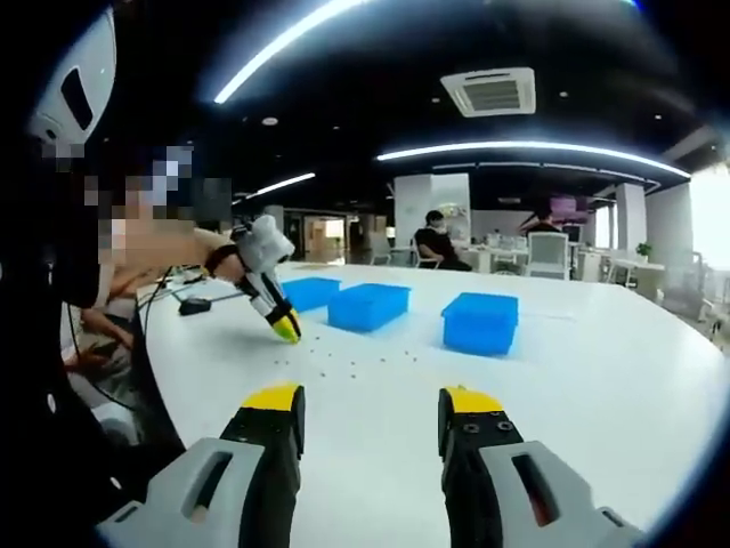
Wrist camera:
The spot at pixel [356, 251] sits 467.5 cm from the camera.
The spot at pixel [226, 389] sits 23.0 cm from the camera.
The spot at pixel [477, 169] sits 437.4 cm from the camera.
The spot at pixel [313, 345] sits 37.3 cm from the camera.
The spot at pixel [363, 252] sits 466.6 cm from the camera.
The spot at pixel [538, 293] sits 63.5 cm from the camera.
